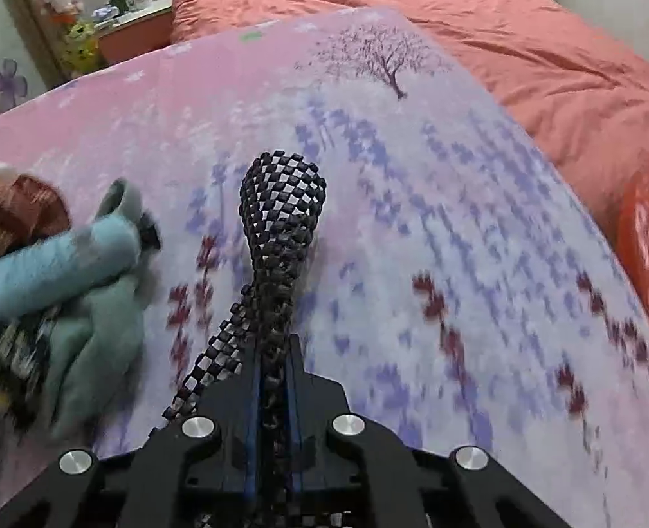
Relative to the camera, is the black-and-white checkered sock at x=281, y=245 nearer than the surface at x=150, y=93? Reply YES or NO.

YES.

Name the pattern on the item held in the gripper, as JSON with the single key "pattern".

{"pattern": "checkered"}

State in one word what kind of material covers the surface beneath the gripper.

Fabric

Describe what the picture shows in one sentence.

A black gripper holds a dark and light checkered item above a pink and purple printed cloth, with a bundle of fabric items at the left and coral bedding behind.

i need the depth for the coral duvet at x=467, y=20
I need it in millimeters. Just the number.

921

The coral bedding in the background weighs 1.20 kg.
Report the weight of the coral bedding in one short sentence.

The coral bedding weighs 1.20 kg.

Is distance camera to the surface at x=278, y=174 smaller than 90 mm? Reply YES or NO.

NO.

